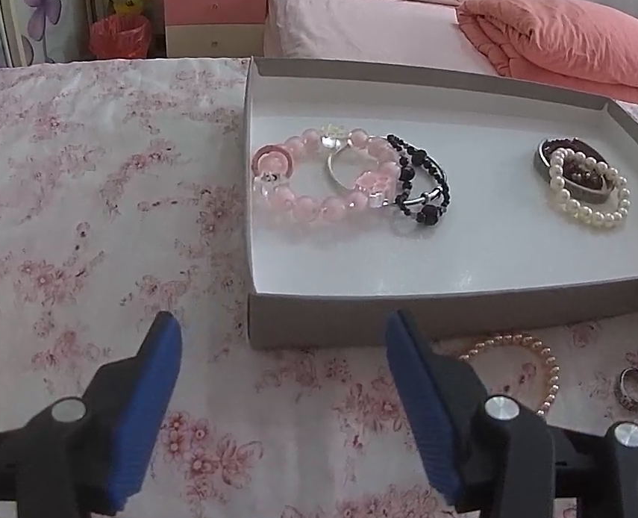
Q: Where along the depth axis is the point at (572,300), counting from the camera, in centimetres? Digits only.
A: 18.5
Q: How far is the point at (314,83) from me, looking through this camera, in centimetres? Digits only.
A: 30.8
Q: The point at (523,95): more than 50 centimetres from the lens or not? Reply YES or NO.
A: NO
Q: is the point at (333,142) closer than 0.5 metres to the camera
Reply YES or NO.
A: YES
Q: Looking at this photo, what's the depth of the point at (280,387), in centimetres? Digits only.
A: 17.2
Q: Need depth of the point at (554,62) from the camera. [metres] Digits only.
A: 1.016
